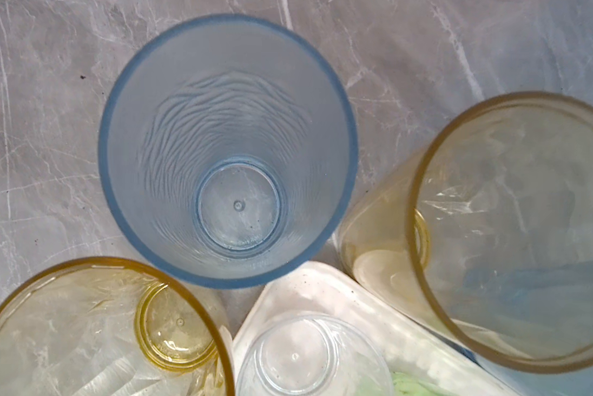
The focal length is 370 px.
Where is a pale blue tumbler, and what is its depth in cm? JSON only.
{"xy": [230, 232], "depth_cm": 25.4}
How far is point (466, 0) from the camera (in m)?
0.266
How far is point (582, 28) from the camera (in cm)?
26.4
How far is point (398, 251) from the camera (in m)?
0.122
